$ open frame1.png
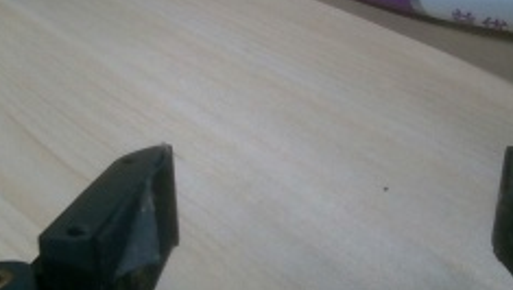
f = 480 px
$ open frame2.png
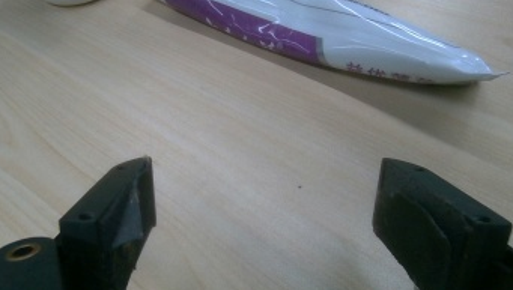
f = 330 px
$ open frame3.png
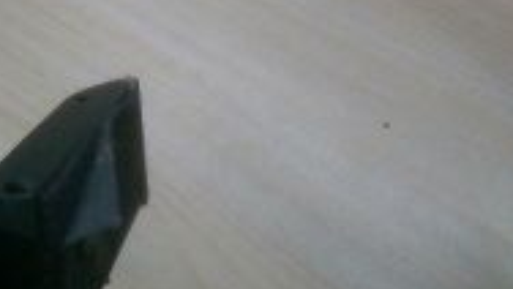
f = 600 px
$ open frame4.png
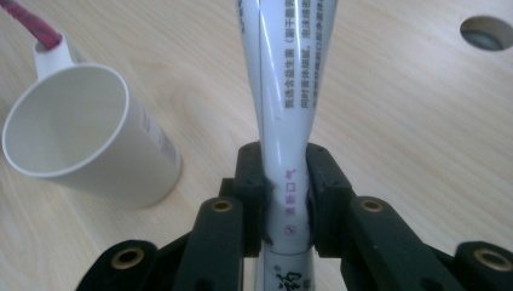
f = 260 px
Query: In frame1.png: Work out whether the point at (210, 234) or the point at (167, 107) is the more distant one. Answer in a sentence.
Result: It would be the point at (167, 107).
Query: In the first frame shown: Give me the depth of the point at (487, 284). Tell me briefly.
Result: Looks like 121 mm.
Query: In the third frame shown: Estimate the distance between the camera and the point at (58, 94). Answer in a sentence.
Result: Its depth is about 159 mm.
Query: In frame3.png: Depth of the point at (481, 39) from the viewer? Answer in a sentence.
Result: Its depth is about 149 mm.
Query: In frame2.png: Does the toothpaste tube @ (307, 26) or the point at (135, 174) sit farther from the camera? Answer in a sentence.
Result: My answer is the toothpaste tube @ (307, 26).
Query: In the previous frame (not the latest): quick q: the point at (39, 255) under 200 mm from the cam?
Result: Yes.
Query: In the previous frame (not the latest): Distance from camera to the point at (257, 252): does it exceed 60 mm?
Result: Yes.
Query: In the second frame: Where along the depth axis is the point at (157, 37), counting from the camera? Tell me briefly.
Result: Estimated at 197 mm.
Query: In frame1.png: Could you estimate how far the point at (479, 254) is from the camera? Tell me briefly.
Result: Around 125 mm.
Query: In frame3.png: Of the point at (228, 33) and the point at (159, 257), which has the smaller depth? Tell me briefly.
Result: Looks like the point at (159, 257).
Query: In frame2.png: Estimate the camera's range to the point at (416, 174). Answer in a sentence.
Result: It's about 85 mm away.
